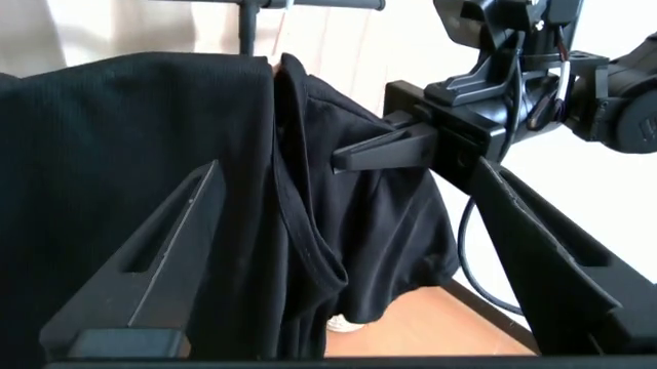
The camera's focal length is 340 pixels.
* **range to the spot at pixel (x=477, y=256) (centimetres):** 137.1
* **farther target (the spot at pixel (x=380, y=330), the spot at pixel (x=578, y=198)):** spot at pixel (x=380, y=330)
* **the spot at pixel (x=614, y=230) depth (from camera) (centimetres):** 103.9
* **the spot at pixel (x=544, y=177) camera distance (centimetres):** 110.4
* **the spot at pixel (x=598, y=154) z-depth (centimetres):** 100.4
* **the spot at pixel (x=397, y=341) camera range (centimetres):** 132.8
